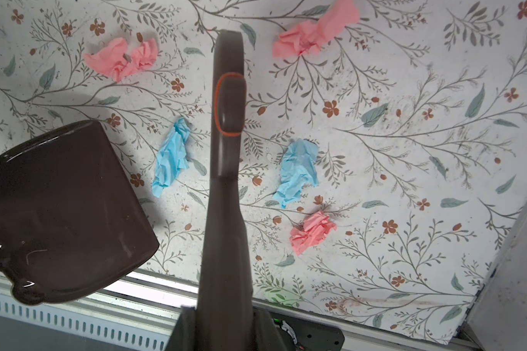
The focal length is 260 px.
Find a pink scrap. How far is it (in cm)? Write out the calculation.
Location: (306, 237)
Edges: (292, 246), (329, 219)
Apparent size = √((329 - 292)² + (246 - 219)²) = 46 px
True size ≈ 5.6 cm
Depth = focal length × true size / apparent size = 260 × 5.6 / 46 = 31.7 cm
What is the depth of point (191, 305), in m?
0.375
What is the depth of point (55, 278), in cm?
27.4
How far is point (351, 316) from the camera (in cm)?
36.5
